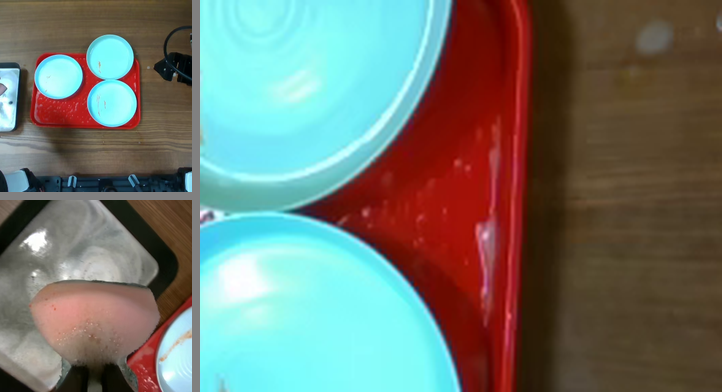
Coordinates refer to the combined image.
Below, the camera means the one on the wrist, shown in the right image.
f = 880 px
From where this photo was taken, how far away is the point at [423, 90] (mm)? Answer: Estimated at 355 mm.
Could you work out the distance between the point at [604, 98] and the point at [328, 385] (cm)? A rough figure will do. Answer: Roughly 16 cm.
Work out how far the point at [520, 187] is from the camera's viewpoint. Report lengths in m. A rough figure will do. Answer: Around 0.35 m.
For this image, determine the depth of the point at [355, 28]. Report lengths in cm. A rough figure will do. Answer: Somewhere near 38 cm.
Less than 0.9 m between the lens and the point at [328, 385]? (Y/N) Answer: Y.
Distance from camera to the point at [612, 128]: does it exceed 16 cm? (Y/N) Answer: Y.
